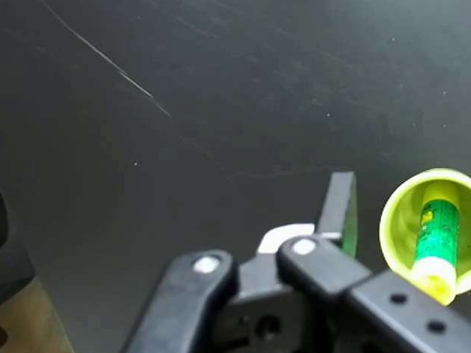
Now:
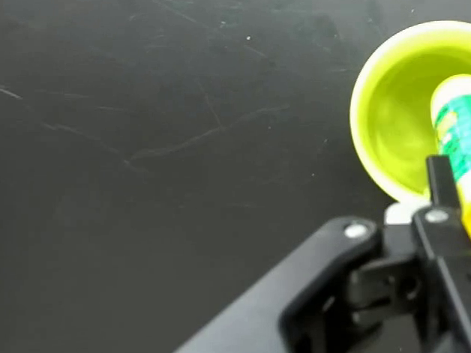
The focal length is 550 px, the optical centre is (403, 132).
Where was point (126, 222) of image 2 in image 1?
[218, 216]
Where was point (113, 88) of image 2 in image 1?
[231, 124]
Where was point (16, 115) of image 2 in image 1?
[165, 126]
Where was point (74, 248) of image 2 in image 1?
[181, 223]
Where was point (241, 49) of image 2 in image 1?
[322, 121]
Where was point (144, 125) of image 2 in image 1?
[245, 155]
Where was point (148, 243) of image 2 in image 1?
[229, 234]
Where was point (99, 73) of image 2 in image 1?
[224, 112]
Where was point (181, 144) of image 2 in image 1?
[266, 174]
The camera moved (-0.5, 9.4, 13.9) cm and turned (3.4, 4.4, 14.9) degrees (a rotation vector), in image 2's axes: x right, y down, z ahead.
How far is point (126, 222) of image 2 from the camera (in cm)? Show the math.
Same point in image 1: (218, 216)
Lens distortion: small
Without the rotation = (218, 216) rotated by (-3.4, -4.4, -14.9) degrees = (201, 305)
Disparity in y = 305 - 222 = 83 px
Pixels from centre = 305 - 132 = 173 px
Depth = (focal length × move down - pixels from centre × move ahead) / disparity = (550 × 9.4 - 173 × 13.9) / 83 = (5170 - 2404.7) / 83 = 2765.3 / 83 = 33.3 cm
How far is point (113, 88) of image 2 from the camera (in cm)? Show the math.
Same point in image 1: (231, 124)
Lens distortion: small
Without the rotation = (231, 124) rotated by (-3.4, -4.4, -14.9) degrees = (191, 208)
Disparity in y = 208 - 88 = 120 px
Pixels from centre = 208 - 132 = 76 px
Depth = (focal length × move down - pixels from centre × move ahead) / disparity = (550 × 9.4 - 76 × 13.9) / 120 = (5170 - 1056.4) / 120 = 4113.6 / 120 = 34.3 cm
